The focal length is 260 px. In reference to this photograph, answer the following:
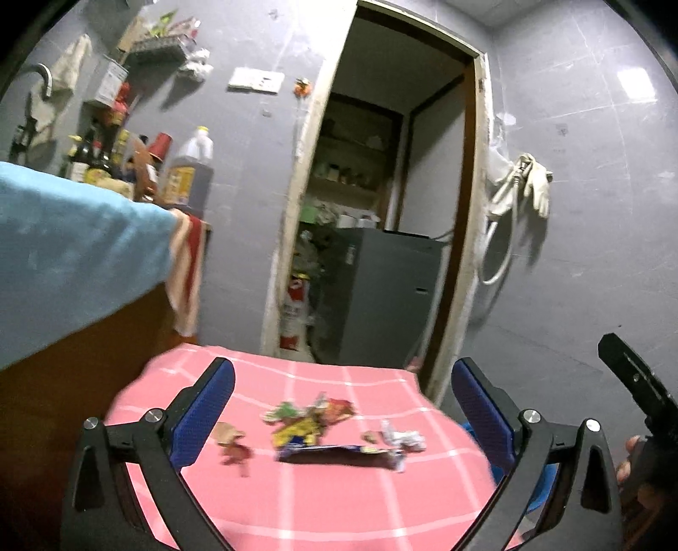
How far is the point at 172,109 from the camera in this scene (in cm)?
56.0

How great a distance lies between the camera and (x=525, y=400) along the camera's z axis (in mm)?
678

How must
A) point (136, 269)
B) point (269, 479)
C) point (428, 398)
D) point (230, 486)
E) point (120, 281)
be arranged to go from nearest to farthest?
point (230, 486) → point (269, 479) → point (120, 281) → point (136, 269) → point (428, 398)

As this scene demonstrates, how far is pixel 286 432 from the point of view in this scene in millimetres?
249

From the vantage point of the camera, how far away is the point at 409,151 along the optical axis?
6.209 ft

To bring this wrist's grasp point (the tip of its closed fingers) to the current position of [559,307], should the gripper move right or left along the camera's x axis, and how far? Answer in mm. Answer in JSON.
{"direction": "right", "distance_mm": 719}

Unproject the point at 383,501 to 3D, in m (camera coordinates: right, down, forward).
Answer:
(0.044, 0.218, 0.192)

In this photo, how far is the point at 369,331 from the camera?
127.5cm

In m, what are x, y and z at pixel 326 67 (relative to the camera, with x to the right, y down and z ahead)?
(-0.049, -0.756, 0.666)

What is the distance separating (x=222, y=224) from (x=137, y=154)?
335mm

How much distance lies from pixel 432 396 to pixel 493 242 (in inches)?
28.10

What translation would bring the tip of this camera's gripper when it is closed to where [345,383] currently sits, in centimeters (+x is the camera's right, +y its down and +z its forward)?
(1.0, 14.6, 32.6)

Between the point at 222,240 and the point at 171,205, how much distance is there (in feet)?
0.691

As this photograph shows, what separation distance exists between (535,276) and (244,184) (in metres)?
1.017

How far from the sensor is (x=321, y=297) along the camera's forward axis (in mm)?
1669

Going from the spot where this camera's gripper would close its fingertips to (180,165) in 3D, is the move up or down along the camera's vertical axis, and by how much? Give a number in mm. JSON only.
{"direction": "up", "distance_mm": 328}

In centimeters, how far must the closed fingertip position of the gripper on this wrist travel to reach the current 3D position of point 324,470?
19.3

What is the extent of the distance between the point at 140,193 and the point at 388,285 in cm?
109.8

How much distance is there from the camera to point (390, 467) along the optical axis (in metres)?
0.243

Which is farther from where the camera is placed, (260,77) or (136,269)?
(260,77)

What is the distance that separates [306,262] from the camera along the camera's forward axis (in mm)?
1776

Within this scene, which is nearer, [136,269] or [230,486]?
[230,486]

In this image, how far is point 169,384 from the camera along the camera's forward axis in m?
0.271

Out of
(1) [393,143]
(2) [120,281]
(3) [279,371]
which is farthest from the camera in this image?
(1) [393,143]

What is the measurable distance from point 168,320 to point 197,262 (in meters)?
0.176

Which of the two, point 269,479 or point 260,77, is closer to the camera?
point 269,479

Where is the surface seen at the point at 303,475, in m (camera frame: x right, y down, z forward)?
(-0.039, 0.196, 0.214)
